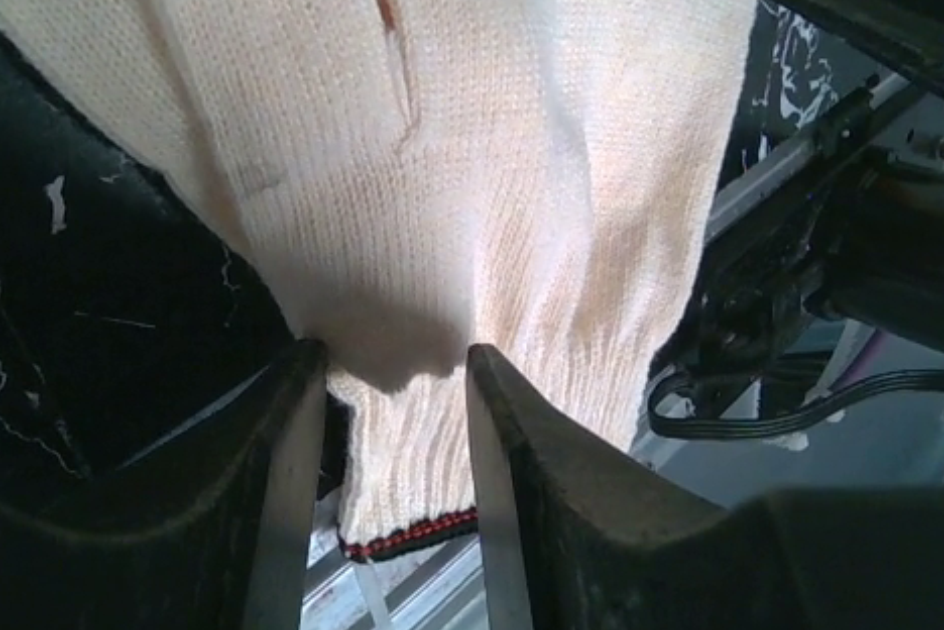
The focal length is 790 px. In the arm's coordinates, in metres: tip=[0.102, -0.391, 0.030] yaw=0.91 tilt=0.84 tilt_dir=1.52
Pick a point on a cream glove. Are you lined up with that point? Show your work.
Cream glove: at (434, 71)
Where the gripper would land, going straight down: (394, 358)
Gap right in the picture ~ 0.004 m
Gap up in the picture ~ 0.053 m
Picture right, in the arm's axes = (cos(yaw), sin(yaw)) = (cos(0.91), sin(0.91)) = (0.614, 0.790)
Picture up, in the arm's axes = (-sin(yaw), cos(yaw)) = (-0.790, 0.614)
Move = gap right * picture right + gap up * picture up = 0.004 * (0.614, 0.790) + 0.053 * (-0.790, 0.614) = (-0.039, 0.036) m
Goal = tip + move = (0.102, -0.391) + (-0.039, 0.036) = (0.063, -0.355) m
Distance to move = sqrt((-0.039)**2 + 0.036**2) = 0.053 m
Lined up (within 0.02 m)? 0.053 >= 0.02, so no
